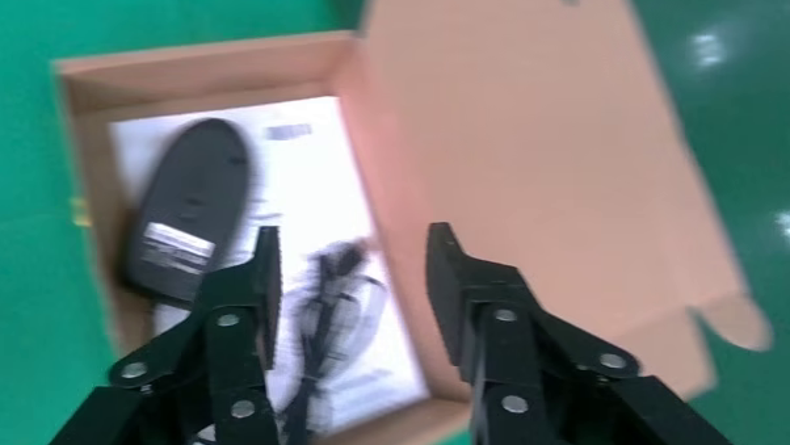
real length of the mouse @ (187, 210): 10.6 cm
width of the mouse @ (187, 210): 5.3 cm
